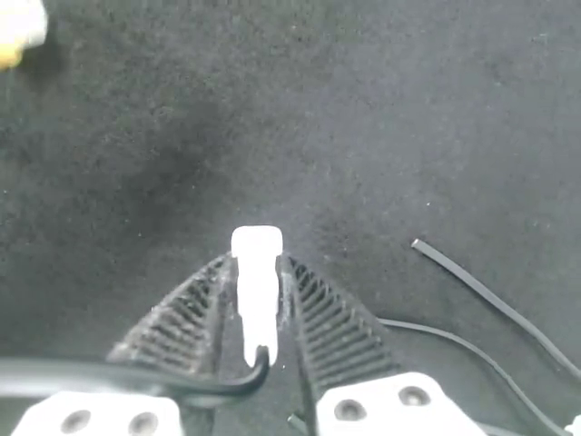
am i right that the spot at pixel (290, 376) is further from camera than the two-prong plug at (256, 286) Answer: yes
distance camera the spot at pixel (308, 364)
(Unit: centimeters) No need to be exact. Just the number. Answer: 9
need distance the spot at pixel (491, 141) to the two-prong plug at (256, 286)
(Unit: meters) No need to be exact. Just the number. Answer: 0.14
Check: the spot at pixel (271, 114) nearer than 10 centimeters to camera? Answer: no
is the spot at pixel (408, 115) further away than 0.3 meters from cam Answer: no
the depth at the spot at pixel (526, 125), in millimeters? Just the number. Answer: 200
